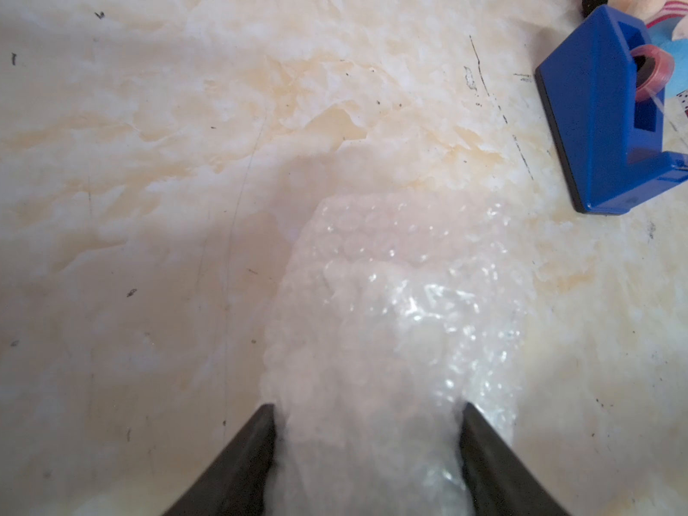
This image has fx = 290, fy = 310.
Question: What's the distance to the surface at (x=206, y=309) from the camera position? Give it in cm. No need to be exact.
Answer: around 14cm

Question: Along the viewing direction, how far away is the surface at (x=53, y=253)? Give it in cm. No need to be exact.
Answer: around 13cm

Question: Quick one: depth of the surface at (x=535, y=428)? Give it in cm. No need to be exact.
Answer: around 17cm

